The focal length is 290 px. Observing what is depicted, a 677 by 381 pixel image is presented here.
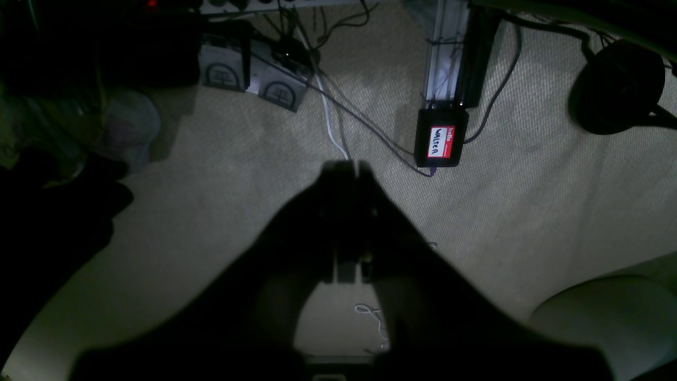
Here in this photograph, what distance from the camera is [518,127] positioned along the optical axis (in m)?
0.400

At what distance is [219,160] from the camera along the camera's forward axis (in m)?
0.431

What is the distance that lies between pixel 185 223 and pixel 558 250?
0.669 meters

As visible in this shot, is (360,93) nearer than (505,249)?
Yes

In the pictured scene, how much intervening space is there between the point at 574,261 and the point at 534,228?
0.126 m

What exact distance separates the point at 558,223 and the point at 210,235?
1.989 feet

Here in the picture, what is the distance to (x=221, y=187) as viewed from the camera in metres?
0.458

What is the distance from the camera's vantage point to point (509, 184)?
45.2cm

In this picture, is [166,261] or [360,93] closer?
[360,93]

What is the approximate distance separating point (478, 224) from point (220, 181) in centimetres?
43.7

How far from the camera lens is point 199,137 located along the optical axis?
41.4cm

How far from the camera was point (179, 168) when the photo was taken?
0.442 meters

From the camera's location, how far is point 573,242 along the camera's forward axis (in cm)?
50.7

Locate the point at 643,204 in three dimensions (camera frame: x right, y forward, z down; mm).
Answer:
(480, 452, 18)

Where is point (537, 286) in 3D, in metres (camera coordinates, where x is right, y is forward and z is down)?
(0.392, 0.578, 0.187)

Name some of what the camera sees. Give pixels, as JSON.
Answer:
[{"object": "red name sticker", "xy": [441, 141]}]

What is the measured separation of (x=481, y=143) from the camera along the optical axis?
1.369 ft
